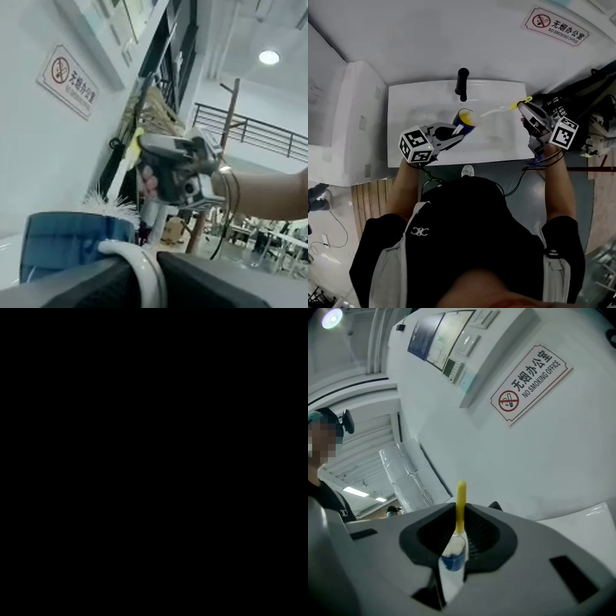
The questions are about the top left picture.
camera to pixel (298, 99) distance pls
Answer in metres.
4.95 m
between pixel (302, 263) and pixel (109, 6) which is further from camera
pixel (302, 263)
which one is more distant pixel (96, 82) or pixel (298, 111)
pixel (298, 111)
